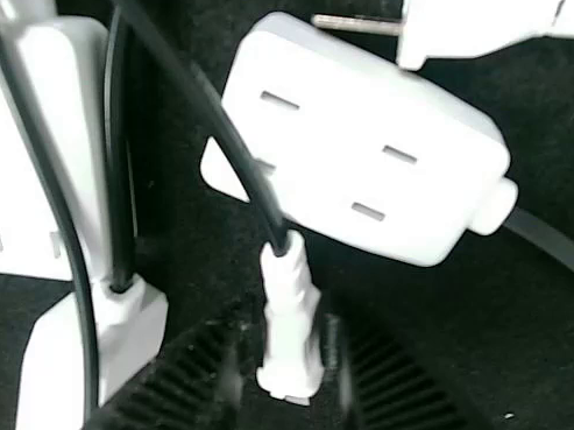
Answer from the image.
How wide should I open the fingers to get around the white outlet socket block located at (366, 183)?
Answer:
34 mm
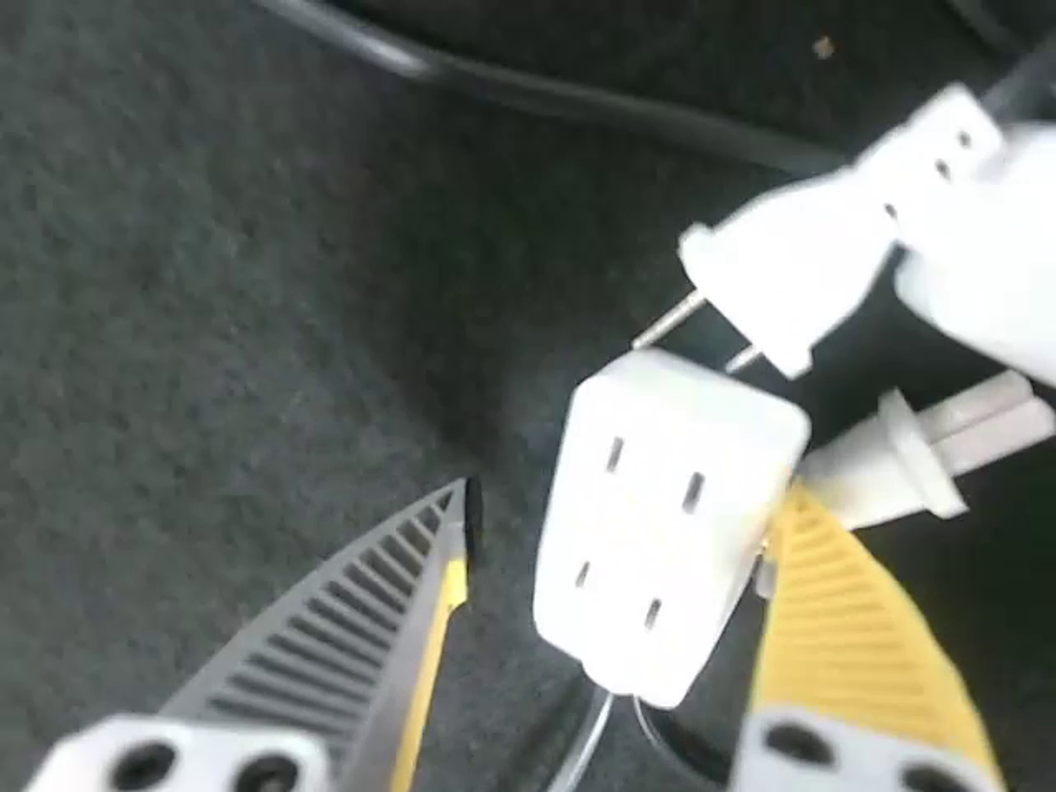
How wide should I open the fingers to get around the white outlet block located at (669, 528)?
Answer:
33 mm
